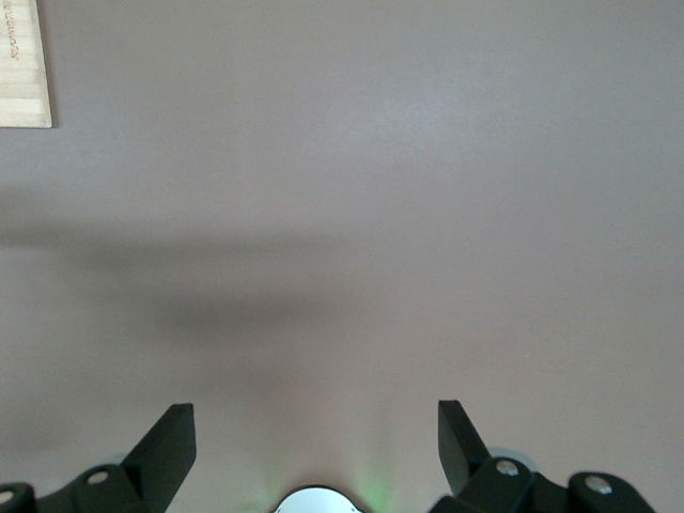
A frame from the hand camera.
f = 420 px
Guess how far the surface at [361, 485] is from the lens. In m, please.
Around 0.70 m.
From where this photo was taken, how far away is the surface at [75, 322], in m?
Around 0.64 m.
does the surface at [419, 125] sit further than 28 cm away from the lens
Yes.
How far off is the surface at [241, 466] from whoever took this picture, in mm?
Around 694 mm.
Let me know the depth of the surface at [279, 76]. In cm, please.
Around 56 cm.
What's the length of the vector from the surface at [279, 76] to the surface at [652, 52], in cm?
Around 50 cm.
